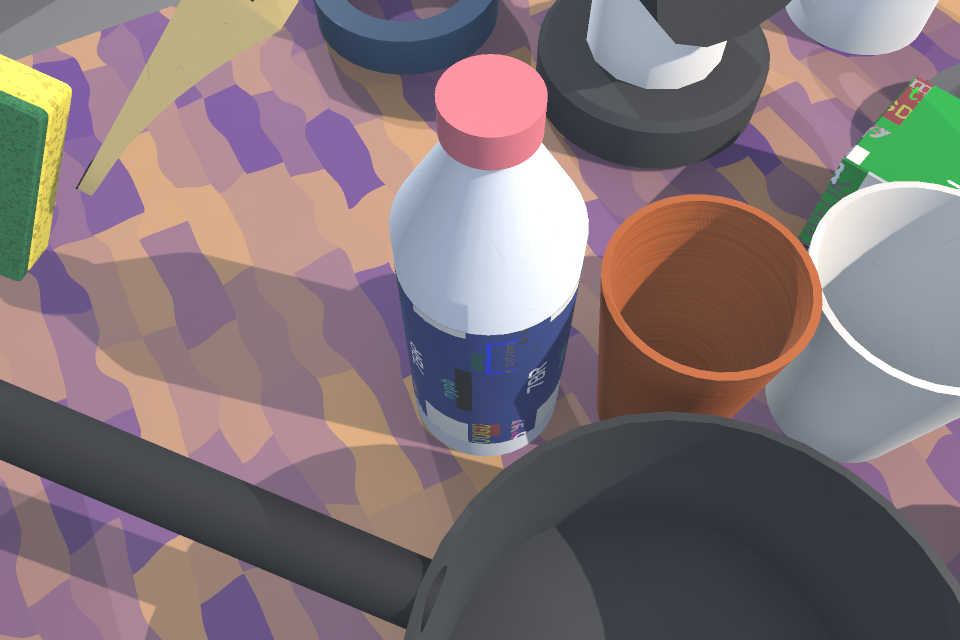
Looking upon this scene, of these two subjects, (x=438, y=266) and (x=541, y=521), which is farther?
(x=541, y=521)

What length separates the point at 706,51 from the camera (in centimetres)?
41.7

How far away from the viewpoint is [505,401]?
0.323 meters

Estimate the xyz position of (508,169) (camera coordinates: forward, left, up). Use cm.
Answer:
(23.5, -0.8, 4.1)

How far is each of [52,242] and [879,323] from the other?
1.298 ft

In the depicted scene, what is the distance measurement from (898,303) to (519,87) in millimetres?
225

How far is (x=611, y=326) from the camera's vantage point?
29.1cm

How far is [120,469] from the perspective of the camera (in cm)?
25.1

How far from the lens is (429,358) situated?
307mm

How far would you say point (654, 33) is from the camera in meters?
0.401

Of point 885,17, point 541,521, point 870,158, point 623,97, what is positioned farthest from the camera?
point 885,17

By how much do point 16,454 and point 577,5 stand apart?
35.2 centimetres

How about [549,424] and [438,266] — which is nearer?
[438,266]

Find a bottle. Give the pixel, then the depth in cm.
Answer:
(488, 260), 25.1 cm

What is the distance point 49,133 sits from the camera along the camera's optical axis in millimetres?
314

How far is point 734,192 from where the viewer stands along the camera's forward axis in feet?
1.453

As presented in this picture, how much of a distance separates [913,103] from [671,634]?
25.1cm

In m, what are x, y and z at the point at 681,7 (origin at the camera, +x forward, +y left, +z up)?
(0.358, -0.084, 0.131)
